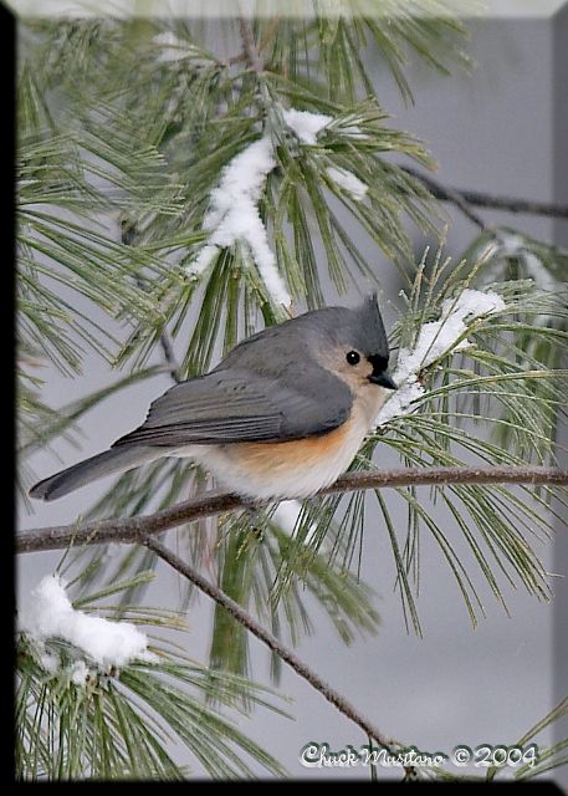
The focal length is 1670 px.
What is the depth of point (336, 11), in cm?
62.1
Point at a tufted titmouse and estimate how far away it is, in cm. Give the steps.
Pixel: (264, 409)
Opposite edges: (32, 496), (388, 360)
Size in the image = √((388 − 32)² + (496 − 360)²) = 381 px
Actual size ≈ 13.8 cm
Distance = focal length × actual size ÷ size in the image = 1670 × 13.8 ÷ 381 = 60.5 cm
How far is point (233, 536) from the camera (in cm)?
62.8
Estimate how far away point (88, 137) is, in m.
0.61
